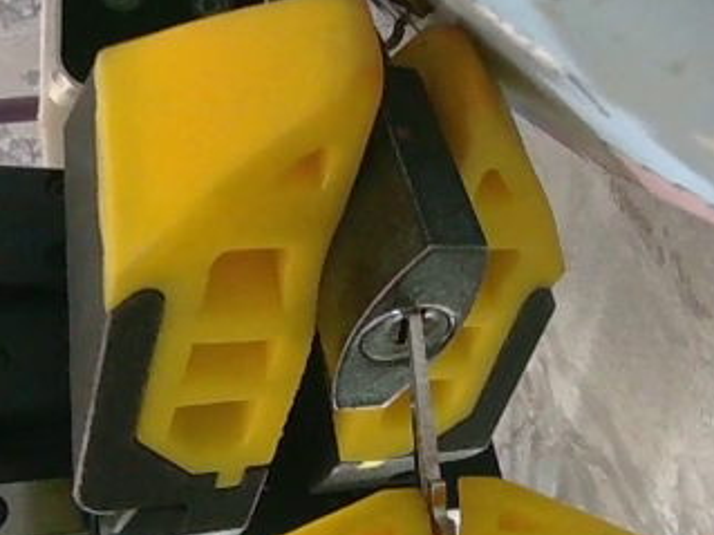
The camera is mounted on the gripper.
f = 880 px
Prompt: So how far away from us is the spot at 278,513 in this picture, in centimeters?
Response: 14 centimeters.

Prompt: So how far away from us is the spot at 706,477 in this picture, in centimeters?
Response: 29 centimeters.

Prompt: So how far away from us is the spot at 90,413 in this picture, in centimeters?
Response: 10 centimeters.

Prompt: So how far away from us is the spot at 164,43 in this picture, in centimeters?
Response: 10 centimeters.

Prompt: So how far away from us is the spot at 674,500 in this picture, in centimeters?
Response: 32 centimeters.

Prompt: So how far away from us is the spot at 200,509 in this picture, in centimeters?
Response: 12 centimeters.

